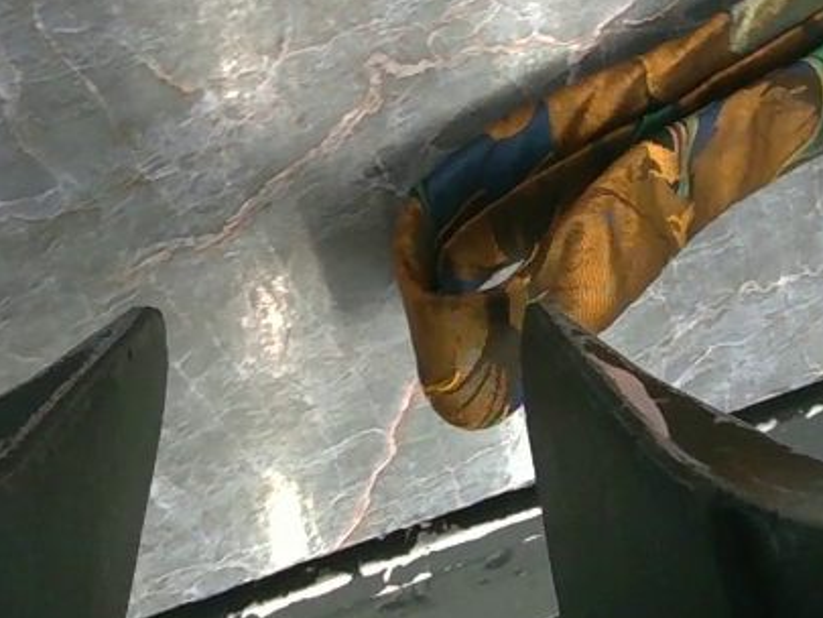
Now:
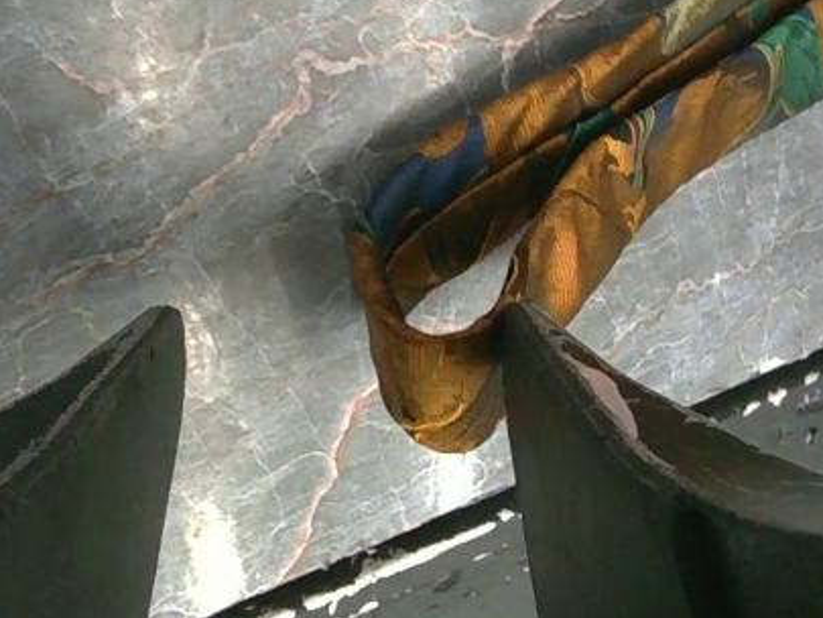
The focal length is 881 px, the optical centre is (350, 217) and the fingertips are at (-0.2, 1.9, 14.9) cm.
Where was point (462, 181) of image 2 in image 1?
[529, 165]
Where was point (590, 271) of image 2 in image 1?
[628, 271]
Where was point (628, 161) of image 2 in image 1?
[672, 168]
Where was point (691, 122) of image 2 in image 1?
[738, 134]
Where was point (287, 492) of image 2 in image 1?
[348, 465]
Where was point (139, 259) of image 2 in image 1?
[217, 243]
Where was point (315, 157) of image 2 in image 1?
[384, 153]
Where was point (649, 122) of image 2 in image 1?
[692, 130]
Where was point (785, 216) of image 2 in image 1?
out of view
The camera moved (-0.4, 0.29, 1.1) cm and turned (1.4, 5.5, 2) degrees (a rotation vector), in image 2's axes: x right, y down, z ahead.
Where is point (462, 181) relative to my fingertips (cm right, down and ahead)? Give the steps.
In image 1: (529, 165)
Lens distortion: too large to triangulate
Depth ≈ 17.9 cm
Right of the camera = (x − centre x) × depth / focal length = (462 − 350) × 17.9 / 881 = 2.3 cm
Down from the camera = (y − centre y) × depth / focal length = (181 − 217) × 17.9 / 881 = -0.7 cm
Offset = (right, down, depth) − fingertips = (2.3, -0.7, 17.9) − (-0.2, 1.9, 14.9) = (2.5, -2.6, 3.0) cm
Between the fingers? no
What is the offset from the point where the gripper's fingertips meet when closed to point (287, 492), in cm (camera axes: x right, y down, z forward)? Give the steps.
In image 1: (348, 465)
Lens distortion: small, but there's too little parallax to triangulate reliably
Depth ≈ 18.5 cm
Right of the camera = (x − centre x) × depth / focal length = (287 − 350) × 18.5 / 881 = -1.3 cm
Down from the camera = (y − centre y) × depth / focal length = (492 − 217) × 18.5 / 881 = 5.8 cm
Offset = (right, down, depth) − fingertips = (-1.3, 5.8, 18.5) − (-0.2, 1.9, 14.9) = (-1.1, 3.9, 3.6) cm
Between the fingers? no
